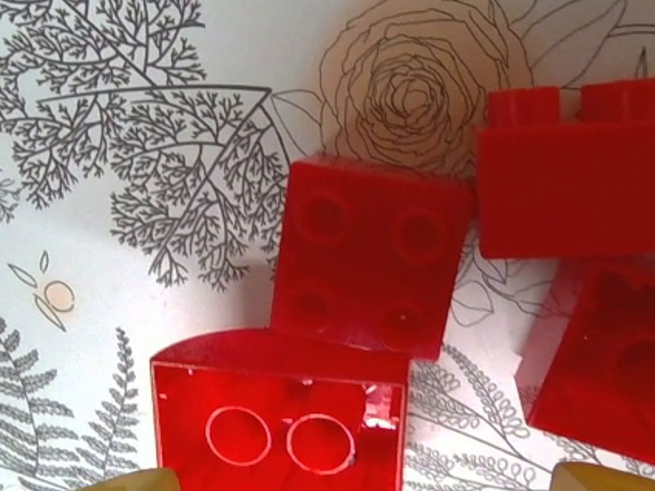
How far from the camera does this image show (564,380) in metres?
0.100

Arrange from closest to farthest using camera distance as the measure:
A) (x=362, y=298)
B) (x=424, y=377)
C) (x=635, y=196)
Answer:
(x=635, y=196) → (x=362, y=298) → (x=424, y=377)

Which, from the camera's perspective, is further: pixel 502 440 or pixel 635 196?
pixel 502 440

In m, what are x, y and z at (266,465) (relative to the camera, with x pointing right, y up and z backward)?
(-0.012, -0.043, -0.117)

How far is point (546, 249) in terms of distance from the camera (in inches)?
3.40

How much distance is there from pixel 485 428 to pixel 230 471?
0.055 m

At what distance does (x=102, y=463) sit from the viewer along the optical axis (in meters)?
0.149

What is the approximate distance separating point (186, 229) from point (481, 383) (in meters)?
0.071

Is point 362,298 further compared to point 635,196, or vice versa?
point 362,298

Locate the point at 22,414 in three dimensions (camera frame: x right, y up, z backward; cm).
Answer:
(-7.5, -4.2, -15.0)

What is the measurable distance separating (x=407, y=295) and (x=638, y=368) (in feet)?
0.135

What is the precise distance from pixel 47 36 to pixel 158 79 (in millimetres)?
25

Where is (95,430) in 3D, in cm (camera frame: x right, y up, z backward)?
(-5.6, -4.5, -14.7)

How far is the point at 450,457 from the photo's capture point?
132 millimetres

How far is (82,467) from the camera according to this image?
0.493ft

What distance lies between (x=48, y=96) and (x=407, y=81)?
0.244ft

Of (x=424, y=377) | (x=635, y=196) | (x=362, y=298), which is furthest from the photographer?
(x=424, y=377)

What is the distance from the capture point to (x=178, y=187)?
0.421 ft

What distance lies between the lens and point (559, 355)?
0.099 meters

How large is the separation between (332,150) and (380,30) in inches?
0.96

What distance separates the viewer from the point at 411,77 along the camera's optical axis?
11.4 centimetres

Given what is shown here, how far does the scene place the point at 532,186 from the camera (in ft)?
0.279
